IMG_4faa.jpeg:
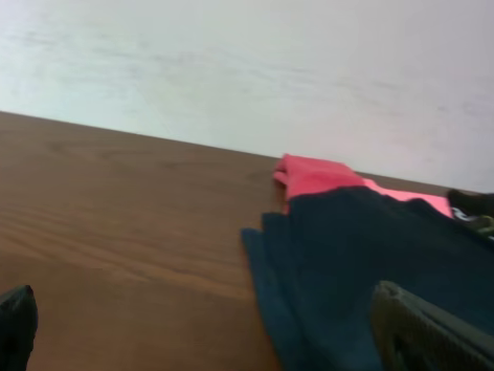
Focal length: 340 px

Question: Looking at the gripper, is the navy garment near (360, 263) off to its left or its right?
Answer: right

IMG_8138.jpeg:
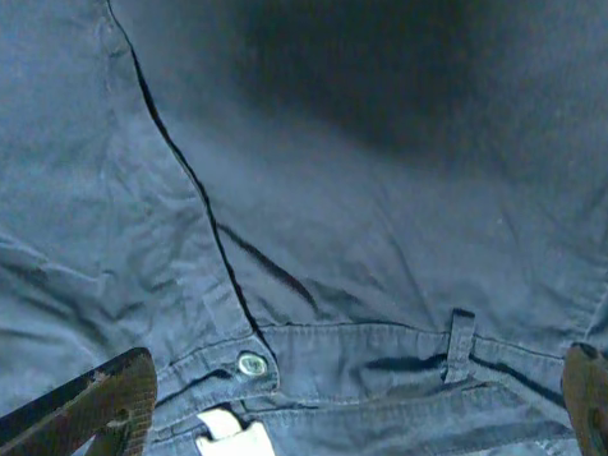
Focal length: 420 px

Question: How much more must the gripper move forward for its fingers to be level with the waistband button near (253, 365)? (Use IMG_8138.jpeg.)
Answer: 10.2 centimeters

